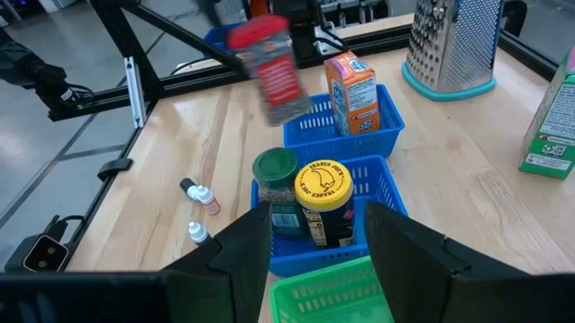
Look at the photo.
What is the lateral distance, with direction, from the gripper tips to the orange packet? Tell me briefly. Should be 6.4cm to the right.
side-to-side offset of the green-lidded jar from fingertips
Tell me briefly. 2.4cm to the left or so.
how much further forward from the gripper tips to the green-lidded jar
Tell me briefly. Close to 15.7cm.
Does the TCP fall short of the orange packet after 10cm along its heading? yep
